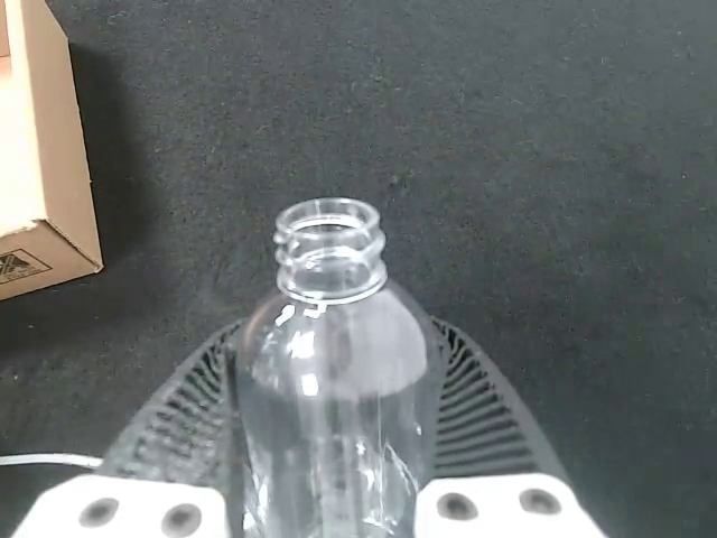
the spot at (270,240) range from camera - 24.5 centimetres.
the spot at (621,202) range from camera - 24.8 centimetres.
the spot at (564,30) range from camera - 28.9 centimetres.
the spot at (587,367) range from camera - 21.9 centimetres.
the spot at (537,188) range from camera - 25.2 centimetres.
